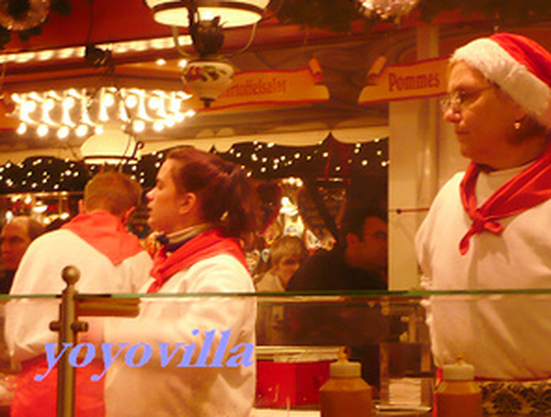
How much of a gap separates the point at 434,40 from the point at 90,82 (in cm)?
268

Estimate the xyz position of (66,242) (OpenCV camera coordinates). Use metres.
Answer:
(-0.68, 0.11, 3.89)

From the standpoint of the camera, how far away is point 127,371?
2242 millimetres

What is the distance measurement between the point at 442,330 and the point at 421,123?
207 inches

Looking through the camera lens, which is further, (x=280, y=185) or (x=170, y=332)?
(x=280, y=185)

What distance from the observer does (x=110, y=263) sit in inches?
154

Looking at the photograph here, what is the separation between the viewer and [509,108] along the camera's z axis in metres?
2.74

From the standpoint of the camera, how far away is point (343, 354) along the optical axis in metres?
1.95

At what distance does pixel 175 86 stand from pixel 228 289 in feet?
17.9

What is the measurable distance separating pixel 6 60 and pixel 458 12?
11.9ft

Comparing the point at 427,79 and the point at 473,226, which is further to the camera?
the point at 427,79

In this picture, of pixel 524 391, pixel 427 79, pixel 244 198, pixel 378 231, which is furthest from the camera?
pixel 378 231

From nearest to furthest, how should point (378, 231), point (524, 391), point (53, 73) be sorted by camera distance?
point (524, 391) < point (378, 231) < point (53, 73)

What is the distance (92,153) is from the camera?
810cm

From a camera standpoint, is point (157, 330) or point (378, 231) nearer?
point (157, 330)

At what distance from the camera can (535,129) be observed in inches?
109

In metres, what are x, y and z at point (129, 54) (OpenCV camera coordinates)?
(-0.95, -1.01, 7.83)

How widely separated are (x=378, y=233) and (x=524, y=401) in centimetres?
544

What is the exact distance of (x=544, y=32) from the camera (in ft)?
21.2

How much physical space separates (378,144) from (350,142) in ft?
0.68

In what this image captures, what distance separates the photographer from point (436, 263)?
9.12 ft

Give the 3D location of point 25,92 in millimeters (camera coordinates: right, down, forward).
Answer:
(-1810, -844, 8724)

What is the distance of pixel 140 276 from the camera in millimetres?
3954
